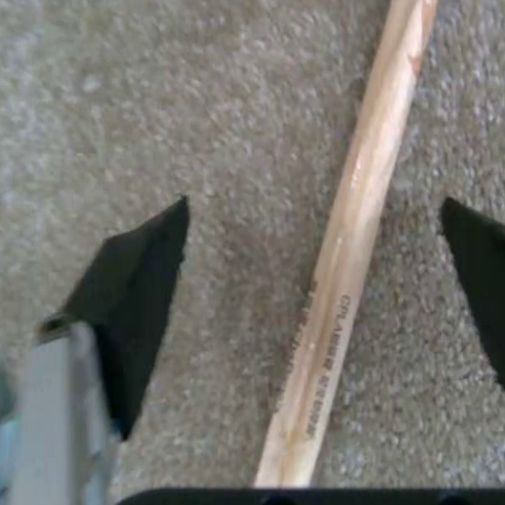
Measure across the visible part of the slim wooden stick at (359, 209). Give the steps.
Physical span ≈ 1.5 cm
Opposite edges: (333, 202), (381, 215)
Apparent span = √((381 − 333)² + (215 − 202)²) = 50 px
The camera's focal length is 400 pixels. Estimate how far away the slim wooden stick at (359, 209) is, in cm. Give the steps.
Depth = focal length × physical span / apparent span = 400 × 1.5 / 50 = 12.0 cm
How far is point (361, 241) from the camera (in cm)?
12.5
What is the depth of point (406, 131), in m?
0.134
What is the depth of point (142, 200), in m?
0.148
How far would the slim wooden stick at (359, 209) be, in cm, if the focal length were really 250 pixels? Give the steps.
Depth = focal length × physical span / apparent span = 250 × 1.5 / 50 = 7.5 cm
